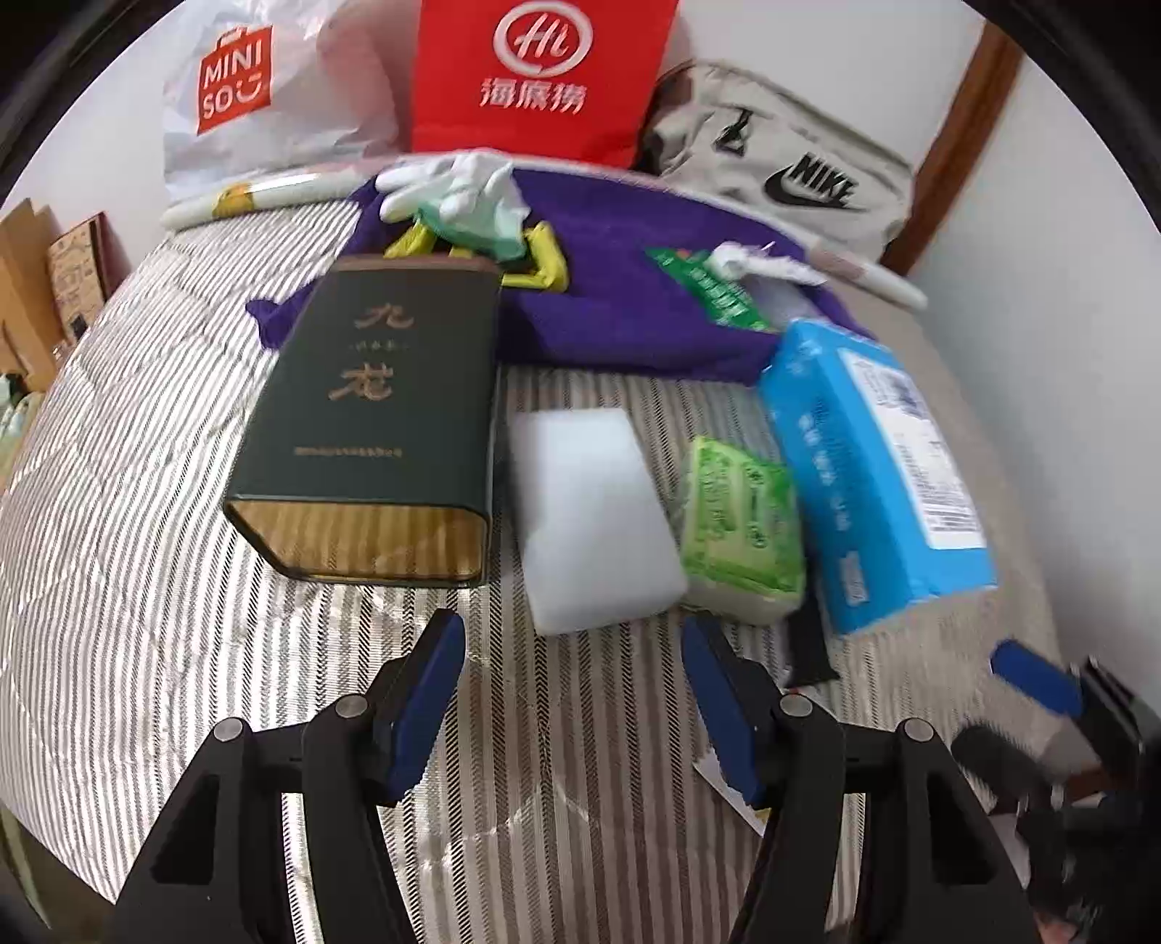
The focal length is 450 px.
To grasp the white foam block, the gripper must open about 2.0 inches.
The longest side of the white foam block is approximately 3.2 inches.
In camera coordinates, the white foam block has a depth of 5.7 inches.
